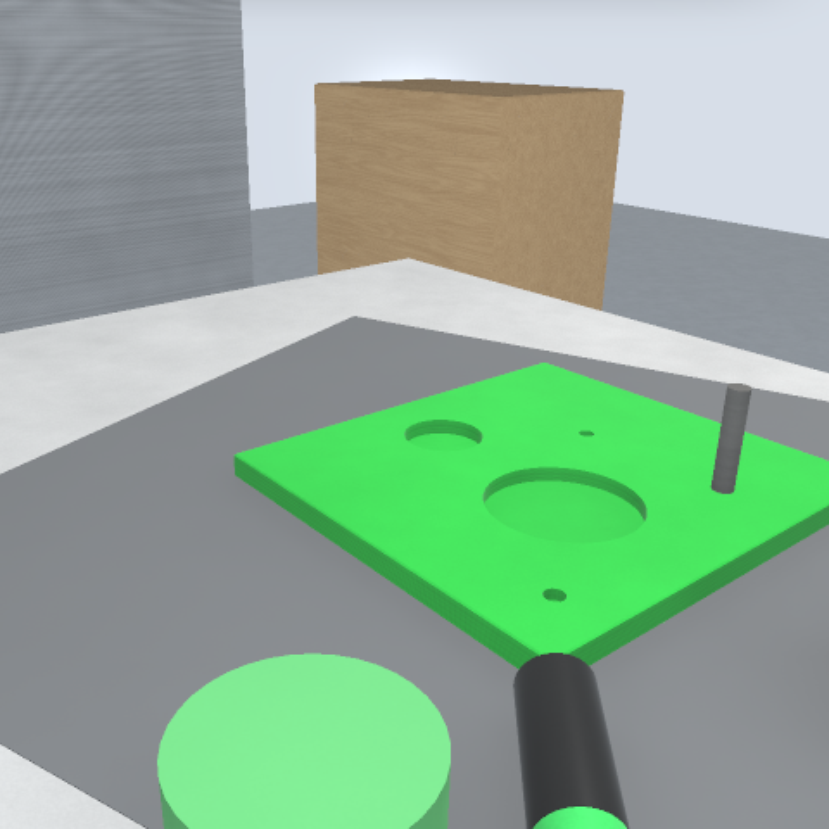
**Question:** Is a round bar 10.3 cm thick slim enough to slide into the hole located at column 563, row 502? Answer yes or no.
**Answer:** no

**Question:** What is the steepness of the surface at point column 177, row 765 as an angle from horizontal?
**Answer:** around 0 degrees

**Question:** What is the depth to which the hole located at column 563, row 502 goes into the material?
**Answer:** around 0.5 cm

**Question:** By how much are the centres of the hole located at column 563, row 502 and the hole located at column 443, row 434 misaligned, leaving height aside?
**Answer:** around 6.1 cm

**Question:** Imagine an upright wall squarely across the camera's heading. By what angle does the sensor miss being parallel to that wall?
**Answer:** around 22 degrees

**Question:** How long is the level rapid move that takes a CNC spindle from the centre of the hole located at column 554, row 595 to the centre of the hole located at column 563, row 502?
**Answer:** around 5.3 cm

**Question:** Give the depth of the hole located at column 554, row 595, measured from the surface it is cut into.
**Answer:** around 0.3 cm

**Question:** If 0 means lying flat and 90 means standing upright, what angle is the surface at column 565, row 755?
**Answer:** around 12 degrees

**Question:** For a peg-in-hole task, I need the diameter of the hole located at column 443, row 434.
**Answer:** around 2.8 cm

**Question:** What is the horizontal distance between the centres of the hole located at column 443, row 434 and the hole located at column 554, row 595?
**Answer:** around 10.5 cm

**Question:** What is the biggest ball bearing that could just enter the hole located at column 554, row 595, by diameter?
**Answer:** around 0.6 cm

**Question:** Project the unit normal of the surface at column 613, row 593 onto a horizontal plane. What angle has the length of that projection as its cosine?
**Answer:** around 90 degrees

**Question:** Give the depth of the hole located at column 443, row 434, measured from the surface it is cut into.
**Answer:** around 0.6 cm

